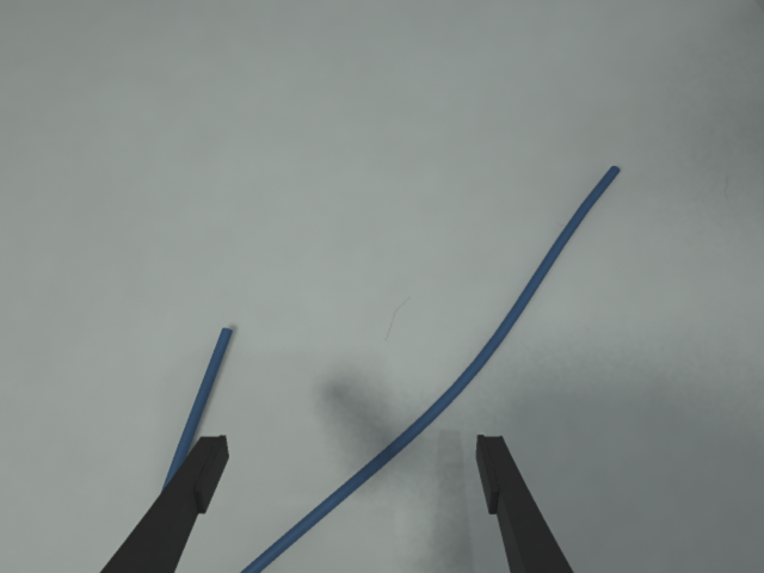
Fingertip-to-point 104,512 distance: 102 mm.
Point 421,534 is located 52 mm from the end effector's fingertips.
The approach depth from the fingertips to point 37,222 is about 109 mm.
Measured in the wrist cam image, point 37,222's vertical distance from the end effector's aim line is 33 mm up.
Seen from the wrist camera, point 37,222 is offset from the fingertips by 149 mm to the left.
